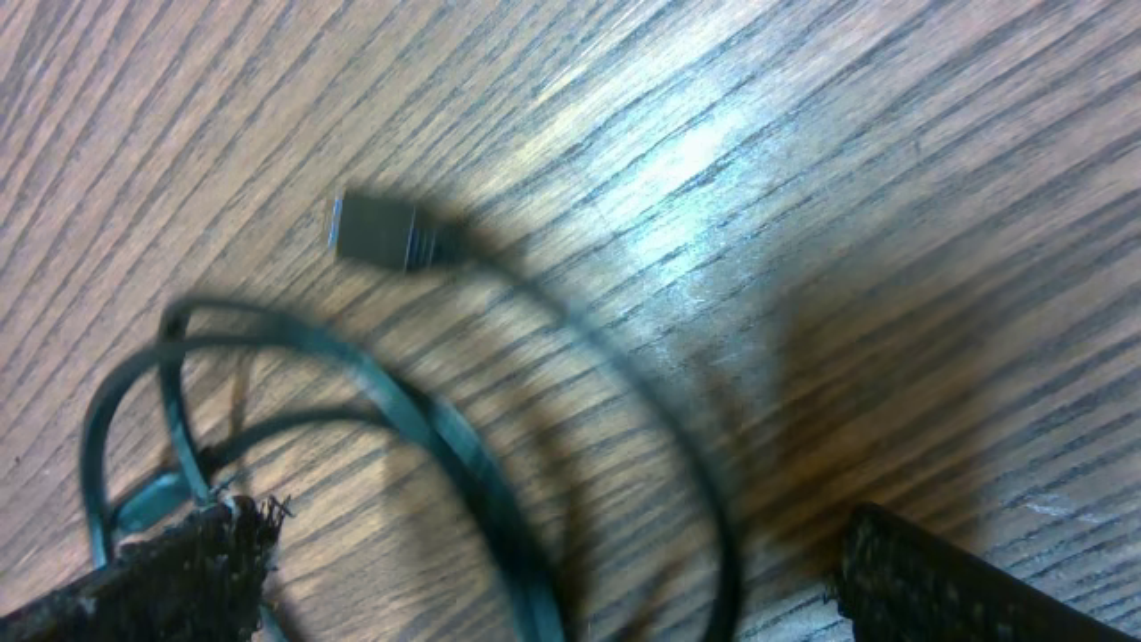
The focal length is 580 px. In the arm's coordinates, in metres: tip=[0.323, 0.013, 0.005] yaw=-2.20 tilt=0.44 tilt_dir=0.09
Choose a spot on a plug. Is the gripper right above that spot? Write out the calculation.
Plug: at (385, 234)
Going straight down, the gripper lands at: (595, 486)
Error right in the picture ≈ -0.049 m
Error up in the picture ≈ 0.050 m
Picture right, in the arm's axes = (cos(yaw), sin(yaw)) = (cos(-2.20), sin(-2.20)) = (-0.589, -0.808)
Picture up, in the arm's axes = (-sin(yaw), cos(yaw)) = (0.808, -0.589)
Move = error right × picture right + error up × picture up = -0.049 × (-0.589, -0.808) + 0.050 × (0.808, -0.589) = (0.069, 0.010) m
Goal = tip + move = (0.323, 0.013) + (0.069, 0.010) = (0.392, 0.023) m
Length of the move = √(0.069² + 0.010²) = 0.070 m
Lined up (within 0.02 m)? 0.070 ≥ 0.02, so no
